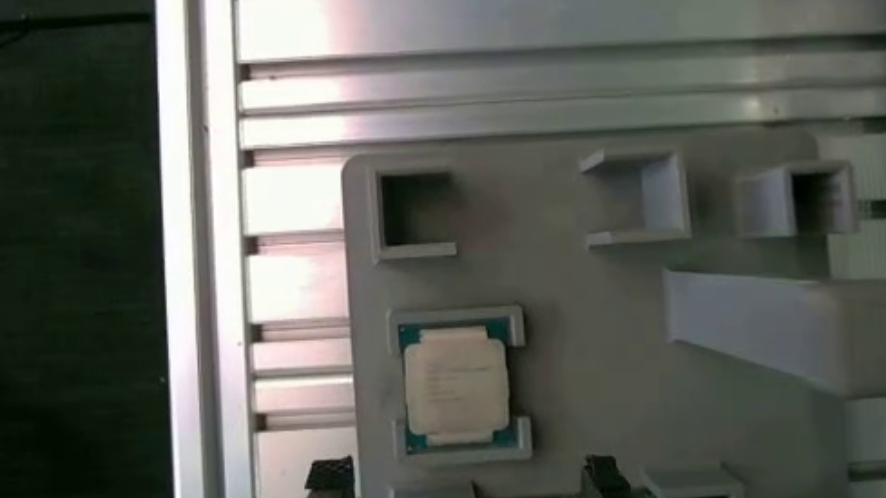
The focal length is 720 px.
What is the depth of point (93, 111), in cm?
119.0
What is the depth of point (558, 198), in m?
0.324
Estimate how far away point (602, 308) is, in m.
0.321
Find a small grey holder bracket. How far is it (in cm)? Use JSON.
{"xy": [787, 200], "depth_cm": 28.5}
